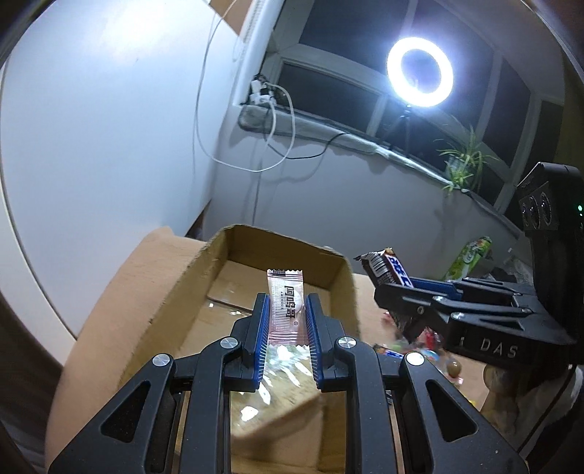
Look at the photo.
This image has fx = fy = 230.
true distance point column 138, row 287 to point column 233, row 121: 532 mm
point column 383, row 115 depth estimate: 1172 mm
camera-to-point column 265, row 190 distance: 701 mm
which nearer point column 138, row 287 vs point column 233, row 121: Point column 138, row 287
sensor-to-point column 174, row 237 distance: 328 mm
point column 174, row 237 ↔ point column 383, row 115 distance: 1409 mm
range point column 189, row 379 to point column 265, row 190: 676 mm
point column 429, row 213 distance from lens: 729 mm
